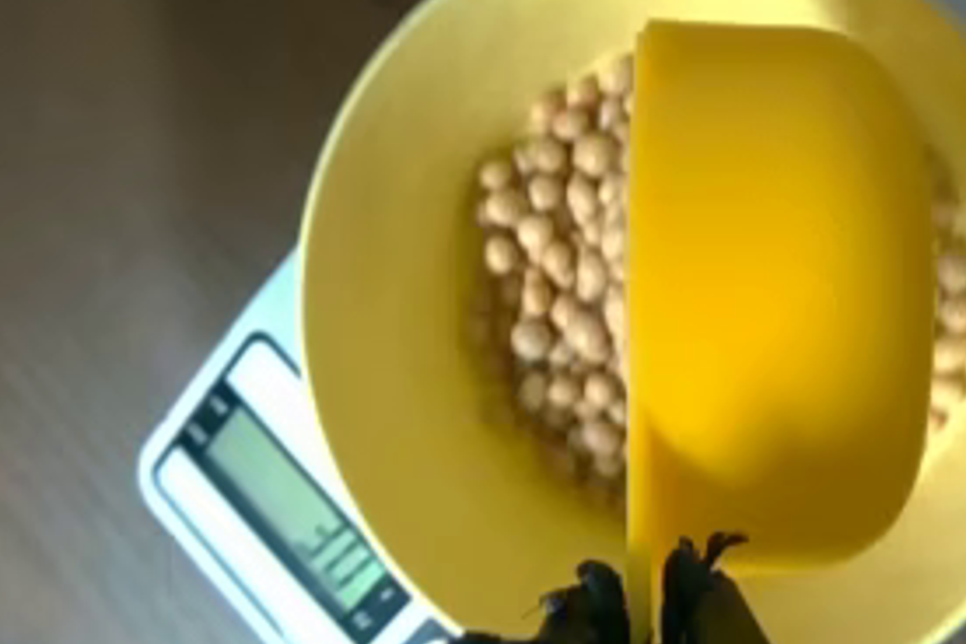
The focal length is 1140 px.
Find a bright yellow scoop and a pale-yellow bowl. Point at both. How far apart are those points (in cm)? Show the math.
Bright yellow scoop: at (782, 218), depth ≈ 11.2 cm
Pale-yellow bowl: at (488, 533), depth ≈ 19.5 cm
Offset in the image plane ≈ 6.3 cm
Depth offset = 19.5 - 11.2 = 8.3 cm
Straight-line distance = √(offset in the image plane² + depth offset²) = √(6.3² + 8.3²) = 10.4 cm
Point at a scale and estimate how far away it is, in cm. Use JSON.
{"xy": [246, 495], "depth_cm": 26.6}
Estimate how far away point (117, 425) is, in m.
0.295
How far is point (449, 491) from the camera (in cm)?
19.6
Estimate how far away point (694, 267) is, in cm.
11.0
